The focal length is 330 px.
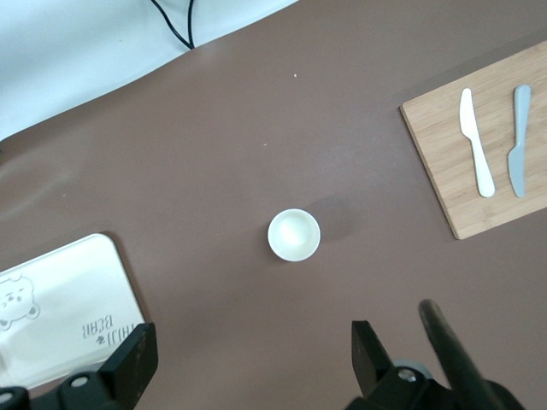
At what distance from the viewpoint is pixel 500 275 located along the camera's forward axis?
20.88 inches

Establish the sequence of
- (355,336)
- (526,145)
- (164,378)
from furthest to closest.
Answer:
1. (164,378)
2. (526,145)
3. (355,336)

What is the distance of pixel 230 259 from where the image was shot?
0.577 m

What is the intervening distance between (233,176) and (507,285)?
0.484 metres

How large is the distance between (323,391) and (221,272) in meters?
0.268

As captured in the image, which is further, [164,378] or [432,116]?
[164,378]

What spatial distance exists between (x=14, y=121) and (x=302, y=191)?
0.550 metres

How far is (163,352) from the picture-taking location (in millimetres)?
592

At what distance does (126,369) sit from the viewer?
0.389ft

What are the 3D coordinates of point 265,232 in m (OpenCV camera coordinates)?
(-0.017, 0.045, 0.570)

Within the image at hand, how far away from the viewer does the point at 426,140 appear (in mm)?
525

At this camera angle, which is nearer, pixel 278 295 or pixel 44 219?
pixel 278 295

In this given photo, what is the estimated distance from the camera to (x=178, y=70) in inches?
22.83

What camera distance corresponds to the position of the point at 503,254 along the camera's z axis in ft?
1.736

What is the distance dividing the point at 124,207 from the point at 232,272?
0.228 metres

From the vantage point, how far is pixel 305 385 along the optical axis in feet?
1.857

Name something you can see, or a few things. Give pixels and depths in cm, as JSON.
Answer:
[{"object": "cup", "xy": [293, 235], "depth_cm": 49.4}]

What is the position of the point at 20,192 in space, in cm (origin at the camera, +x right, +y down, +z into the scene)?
(-47.6, -2.6, 61.3)
